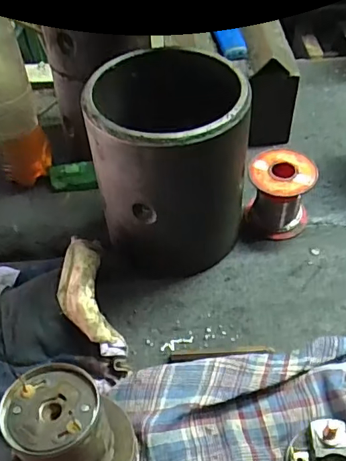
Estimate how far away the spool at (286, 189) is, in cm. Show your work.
Edges: (281, 148), (281, 240)
Actual size ≈ 7.6 cm
Size in the image = 240 − 148 = 92 px
Focal length ≈ 500 px
Distance from the camera = focal length × actual size / size in the image = 500 × 7.6 / 92 = 41.3 cm
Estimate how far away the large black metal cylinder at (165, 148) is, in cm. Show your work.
Edges: (165, 46), (166, 277)
Actual size ≈ 17.5 cm
Size in the image = √((166 − 165)² + (277 − 46)²) = 231 px
Distance from the camera = focal length × actual size / size in the image = 500 × 17.5 / 231 = 37.9 cm
